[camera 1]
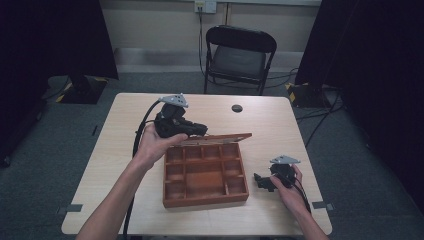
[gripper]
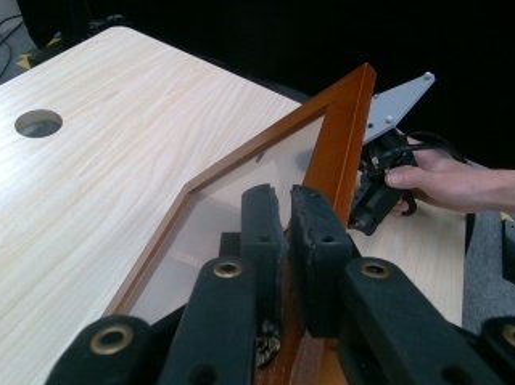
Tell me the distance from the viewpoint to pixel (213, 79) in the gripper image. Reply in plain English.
Estimated at 52.9 centimeters.
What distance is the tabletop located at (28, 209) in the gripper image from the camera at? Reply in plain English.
33.3 centimeters.
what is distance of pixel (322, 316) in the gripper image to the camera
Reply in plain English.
Around 8.1 centimeters.
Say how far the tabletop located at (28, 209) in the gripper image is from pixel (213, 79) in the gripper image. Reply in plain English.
It comes to 31.4 centimeters.
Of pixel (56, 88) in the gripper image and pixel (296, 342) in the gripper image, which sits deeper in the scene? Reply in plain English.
That would be pixel (56, 88) in the gripper image.
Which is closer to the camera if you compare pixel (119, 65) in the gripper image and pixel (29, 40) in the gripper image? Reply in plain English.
Should be pixel (119, 65) in the gripper image.
